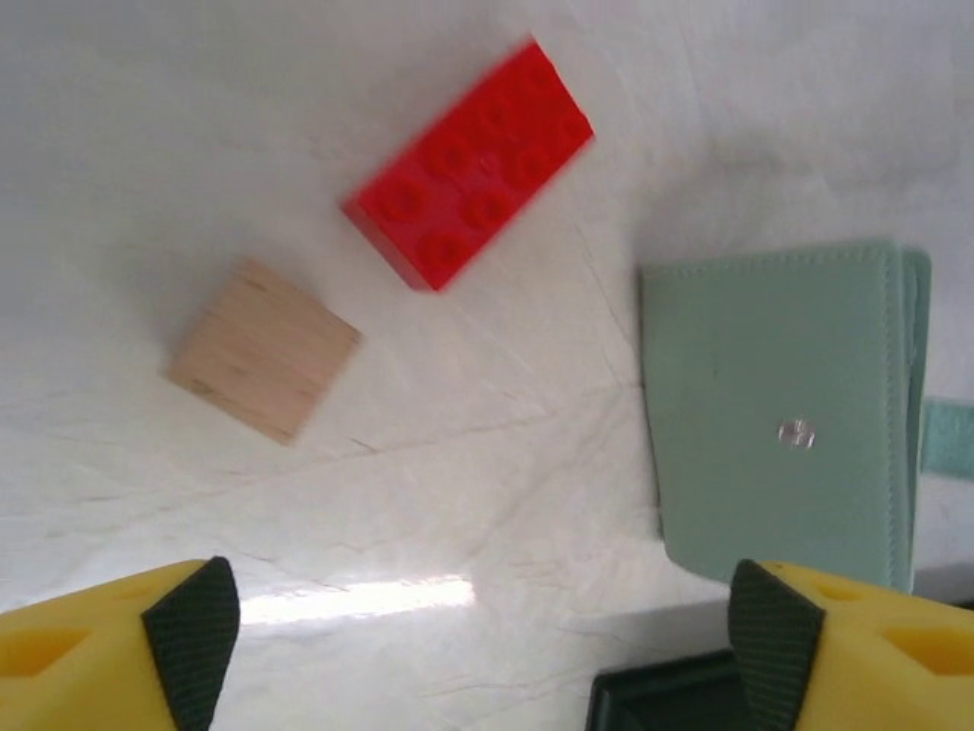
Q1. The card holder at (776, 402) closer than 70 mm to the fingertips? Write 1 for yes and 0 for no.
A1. 0

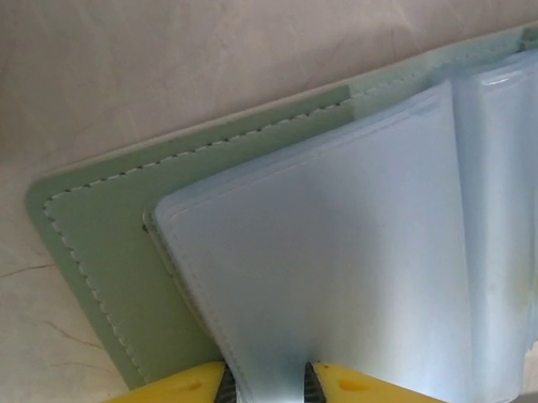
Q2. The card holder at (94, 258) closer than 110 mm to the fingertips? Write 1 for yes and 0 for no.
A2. 1

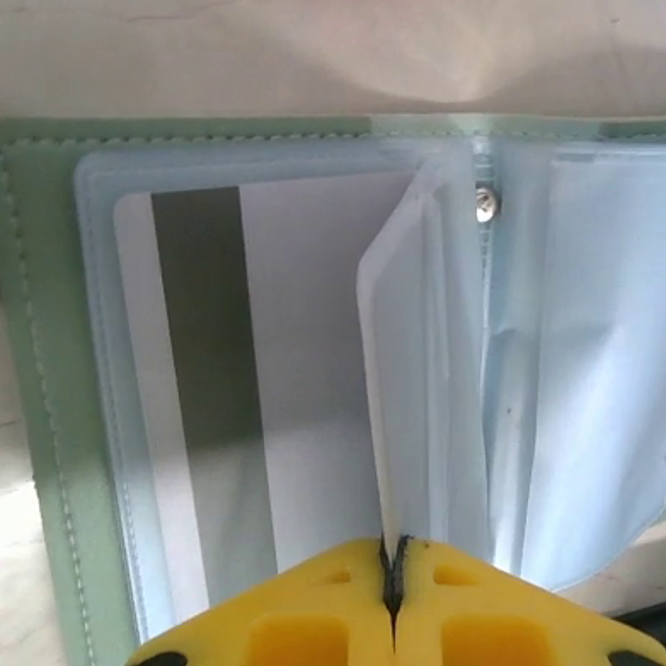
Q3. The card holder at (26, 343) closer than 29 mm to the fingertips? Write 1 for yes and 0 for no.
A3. 0

